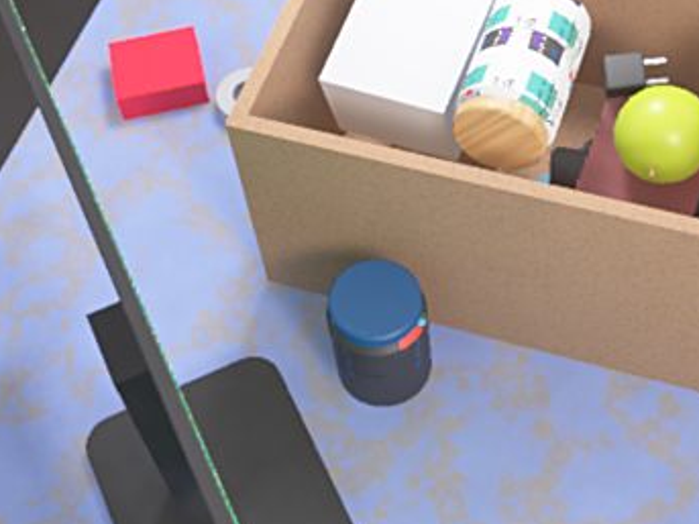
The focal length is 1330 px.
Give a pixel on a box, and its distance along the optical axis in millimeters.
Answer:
[408,56], 1053 millimeters

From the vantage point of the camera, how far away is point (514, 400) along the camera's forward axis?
1.09m

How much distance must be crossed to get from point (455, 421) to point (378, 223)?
180 millimetres

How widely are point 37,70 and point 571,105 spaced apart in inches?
25.66

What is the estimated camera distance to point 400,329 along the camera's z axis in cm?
100.4

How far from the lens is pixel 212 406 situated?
1.10 m

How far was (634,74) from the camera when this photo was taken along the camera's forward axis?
1076 millimetres

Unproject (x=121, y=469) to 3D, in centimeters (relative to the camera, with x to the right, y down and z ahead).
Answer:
(-18.3, 16.7, 107.8)

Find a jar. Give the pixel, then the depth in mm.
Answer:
[380,333], 1003 mm

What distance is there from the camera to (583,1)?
1.17 meters

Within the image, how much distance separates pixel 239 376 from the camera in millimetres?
1114

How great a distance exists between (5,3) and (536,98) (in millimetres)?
405

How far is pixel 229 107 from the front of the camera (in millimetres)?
1258

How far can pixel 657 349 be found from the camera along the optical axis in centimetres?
104.5

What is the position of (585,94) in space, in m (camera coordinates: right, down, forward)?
(0.222, -0.157, 1.249)
